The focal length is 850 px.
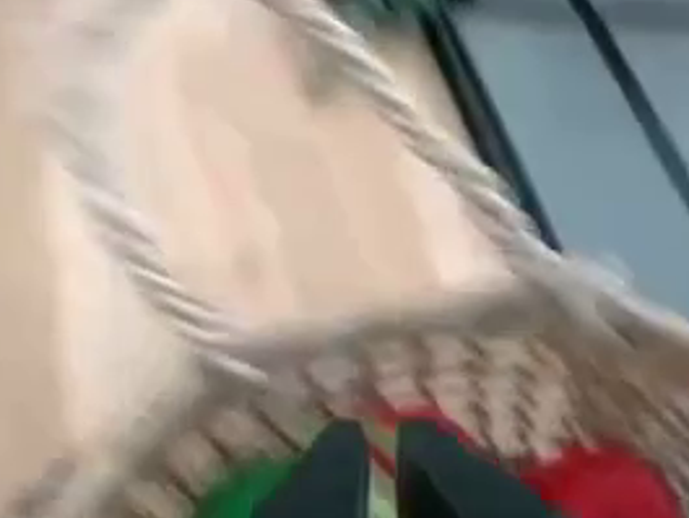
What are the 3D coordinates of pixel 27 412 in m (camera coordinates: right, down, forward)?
(-0.162, 0.078, 0.414)

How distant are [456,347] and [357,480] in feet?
0.620

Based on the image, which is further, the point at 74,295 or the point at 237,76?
the point at 237,76

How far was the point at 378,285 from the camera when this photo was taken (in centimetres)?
52.0

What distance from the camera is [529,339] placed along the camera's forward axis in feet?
0.894

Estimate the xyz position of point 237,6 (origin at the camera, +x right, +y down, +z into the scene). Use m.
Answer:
(-0.082, -0.190, 0.640)

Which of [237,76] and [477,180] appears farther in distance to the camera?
[237,76]

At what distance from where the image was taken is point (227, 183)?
1.760 ft

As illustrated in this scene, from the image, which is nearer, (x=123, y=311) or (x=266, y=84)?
(x=123, y=311)

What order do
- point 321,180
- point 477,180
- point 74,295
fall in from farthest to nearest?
point 321,180
point 74,295
point 477,180

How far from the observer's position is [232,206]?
1.727 ft

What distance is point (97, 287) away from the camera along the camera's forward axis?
0.467m

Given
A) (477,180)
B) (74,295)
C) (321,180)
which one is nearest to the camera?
(477,180)

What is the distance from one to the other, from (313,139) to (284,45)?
93 mm

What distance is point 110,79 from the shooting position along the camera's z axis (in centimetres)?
56.3

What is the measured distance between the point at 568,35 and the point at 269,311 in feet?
6.092

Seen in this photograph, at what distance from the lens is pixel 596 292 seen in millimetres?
247

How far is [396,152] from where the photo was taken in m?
0.591

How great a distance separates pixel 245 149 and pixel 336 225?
0.264 feet

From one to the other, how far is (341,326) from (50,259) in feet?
0.917

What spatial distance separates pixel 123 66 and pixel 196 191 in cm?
11.6

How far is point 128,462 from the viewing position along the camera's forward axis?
8.73 inches

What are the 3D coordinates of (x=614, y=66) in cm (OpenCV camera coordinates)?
(66.9, -47.7, 216.2)
